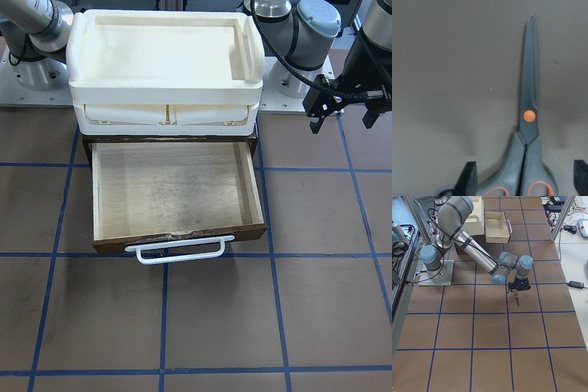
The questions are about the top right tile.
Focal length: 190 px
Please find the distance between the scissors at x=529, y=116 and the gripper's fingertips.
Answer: ~0.043 metres.
